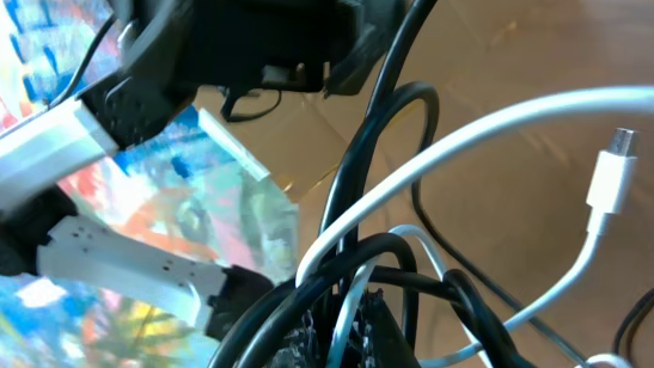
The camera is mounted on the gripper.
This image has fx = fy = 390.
### How far back from the lens is point (298, 216)?
a) 95.8 centimeters
b) 44.2 centimeters
c) 9.4 centimeters
d) 20.4 centimeters
a

### If I'm looking through this camera, how far away is point (199, 349)?
a) 130.7 centimeters
b) 462.9 centimeters
c) 245.9 centimeters
a

### Does point (480, 102) sit beyond the 100 centimeters mark from the camera?
a) Yes
b) No
b

### What is the depth value of point (138, 190)?
a) 104.1 centimeters
b) 73.0 centimeters
a

